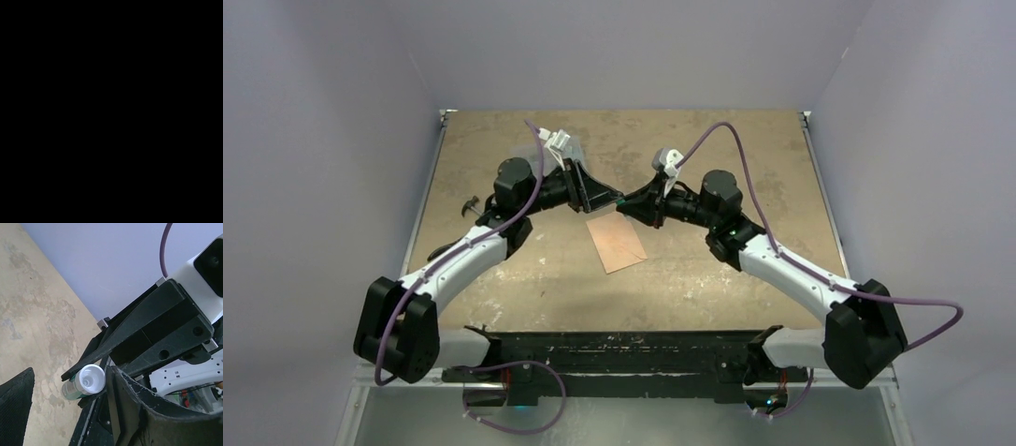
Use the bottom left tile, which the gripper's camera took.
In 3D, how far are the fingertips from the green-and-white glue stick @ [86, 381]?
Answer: Roughly 0.5 in
